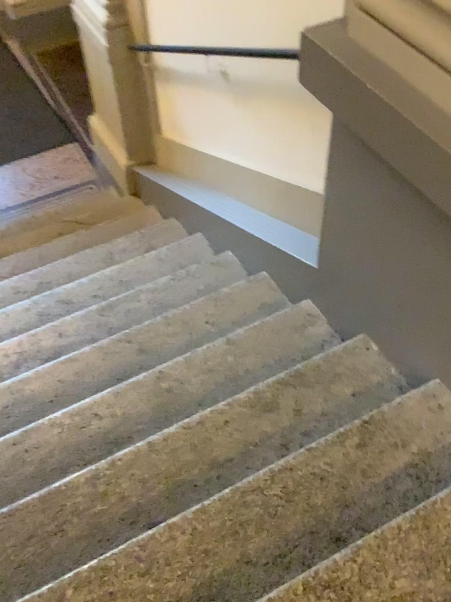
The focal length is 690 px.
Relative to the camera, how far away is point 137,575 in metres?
1.68

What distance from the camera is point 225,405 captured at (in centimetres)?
221

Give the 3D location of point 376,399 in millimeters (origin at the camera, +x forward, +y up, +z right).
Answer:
(2149, -305, 469)

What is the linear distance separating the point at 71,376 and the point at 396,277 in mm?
1294

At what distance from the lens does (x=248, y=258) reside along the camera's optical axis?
9.83ft

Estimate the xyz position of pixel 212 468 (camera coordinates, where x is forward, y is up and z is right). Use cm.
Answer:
(203, -49, -4)

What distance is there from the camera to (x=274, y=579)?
163cm

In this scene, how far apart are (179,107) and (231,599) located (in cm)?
261

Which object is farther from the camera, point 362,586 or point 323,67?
point 323,67

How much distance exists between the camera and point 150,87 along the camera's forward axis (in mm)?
3862

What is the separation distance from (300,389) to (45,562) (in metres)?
0.90

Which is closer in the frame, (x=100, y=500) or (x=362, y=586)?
(x=362, y=586)

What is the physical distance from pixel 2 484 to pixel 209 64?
1981mm

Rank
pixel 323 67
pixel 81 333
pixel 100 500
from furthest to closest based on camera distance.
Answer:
pixel 81 333 → pixel 100 500 → pixel 323 67

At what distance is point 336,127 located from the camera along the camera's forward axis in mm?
2012

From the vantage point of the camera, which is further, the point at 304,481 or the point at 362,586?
the point at 304,481

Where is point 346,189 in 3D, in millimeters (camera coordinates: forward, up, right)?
(2098, 340, 369)

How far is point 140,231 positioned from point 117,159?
0.76 meters

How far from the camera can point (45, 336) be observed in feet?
9.78

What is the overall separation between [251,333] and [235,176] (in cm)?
95

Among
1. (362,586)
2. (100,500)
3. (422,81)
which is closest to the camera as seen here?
(362,586)

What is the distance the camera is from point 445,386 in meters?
2.02

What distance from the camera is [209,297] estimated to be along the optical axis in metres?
2.98
